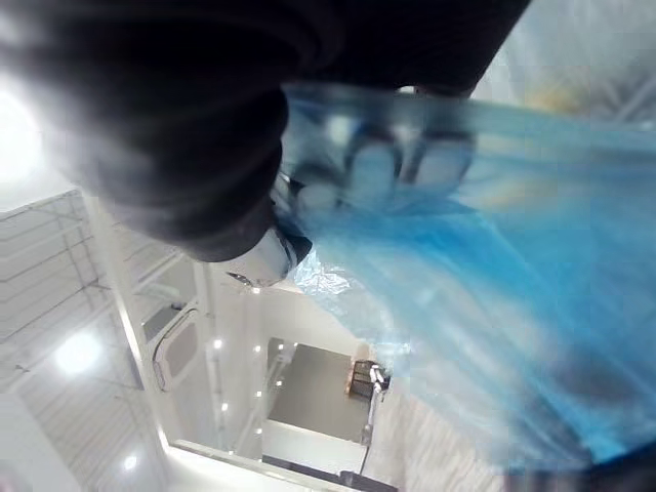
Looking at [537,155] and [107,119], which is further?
[537,155]

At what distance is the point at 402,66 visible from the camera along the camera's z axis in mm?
60

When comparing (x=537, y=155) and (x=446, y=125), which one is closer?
(x=446, y=125)

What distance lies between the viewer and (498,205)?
143 mm

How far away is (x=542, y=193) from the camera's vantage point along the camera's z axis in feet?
0.464

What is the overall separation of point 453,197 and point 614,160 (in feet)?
0.200

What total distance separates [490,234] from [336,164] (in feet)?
0.248

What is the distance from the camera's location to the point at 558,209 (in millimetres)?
145

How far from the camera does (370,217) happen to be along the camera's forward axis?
100 mm

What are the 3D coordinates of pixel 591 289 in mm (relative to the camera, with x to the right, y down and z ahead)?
(106, 13, 120)

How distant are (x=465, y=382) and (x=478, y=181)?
0.086 meters

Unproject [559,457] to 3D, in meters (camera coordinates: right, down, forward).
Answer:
(0.149, 0.125, 0.189)

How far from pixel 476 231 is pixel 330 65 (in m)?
0.083

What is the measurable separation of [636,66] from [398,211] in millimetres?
272

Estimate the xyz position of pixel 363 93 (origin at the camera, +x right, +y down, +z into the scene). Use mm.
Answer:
(10, -37, 71)

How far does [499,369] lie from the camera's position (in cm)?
13.1

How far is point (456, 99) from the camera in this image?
0.075 metres

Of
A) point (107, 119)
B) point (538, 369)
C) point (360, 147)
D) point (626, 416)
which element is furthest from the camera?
point (538, 369)

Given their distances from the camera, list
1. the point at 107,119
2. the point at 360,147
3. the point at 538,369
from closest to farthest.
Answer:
1. the point at 107,119
2. the point at 360,147
3. the point at 538,369

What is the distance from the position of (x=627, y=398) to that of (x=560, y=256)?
0.218 ft

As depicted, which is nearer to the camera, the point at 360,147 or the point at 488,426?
the point at 360,147

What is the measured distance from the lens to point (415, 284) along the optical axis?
0.413ft

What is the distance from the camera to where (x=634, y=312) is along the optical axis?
11.6cm
